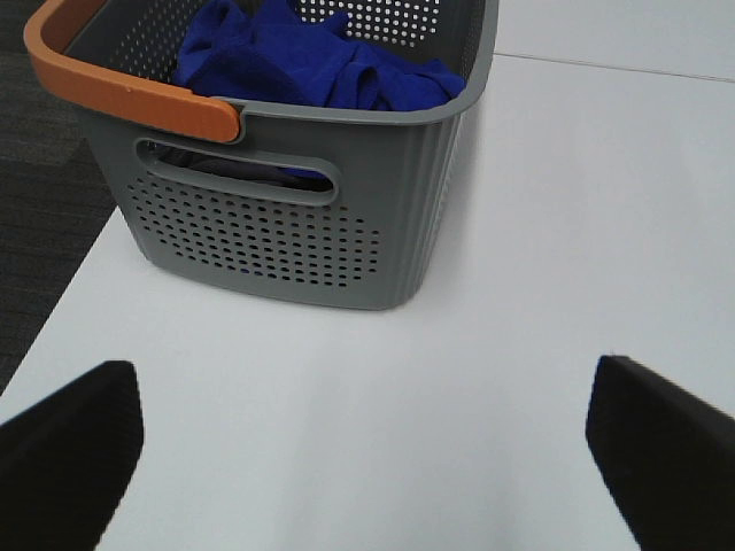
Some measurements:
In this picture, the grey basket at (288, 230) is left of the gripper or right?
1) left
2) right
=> 1) left
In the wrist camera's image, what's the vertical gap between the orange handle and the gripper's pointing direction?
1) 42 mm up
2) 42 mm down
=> 1) 42 mm up
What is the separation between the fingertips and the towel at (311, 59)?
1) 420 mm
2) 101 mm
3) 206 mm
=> 1) 420 mm
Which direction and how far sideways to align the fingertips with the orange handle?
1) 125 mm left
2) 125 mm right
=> 1) 125 mm left
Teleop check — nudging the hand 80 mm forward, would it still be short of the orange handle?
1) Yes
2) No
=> 1) Yes
